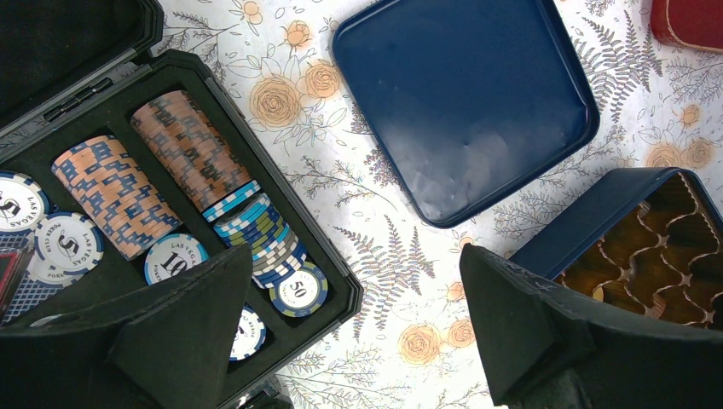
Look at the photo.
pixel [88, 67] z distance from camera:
216 millimeters
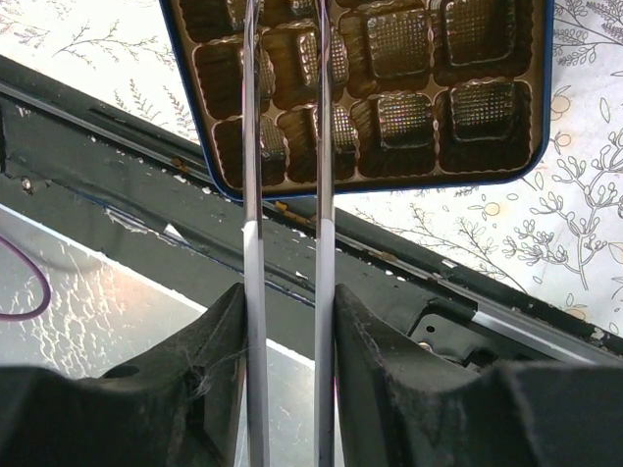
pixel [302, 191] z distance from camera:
249 millimeters
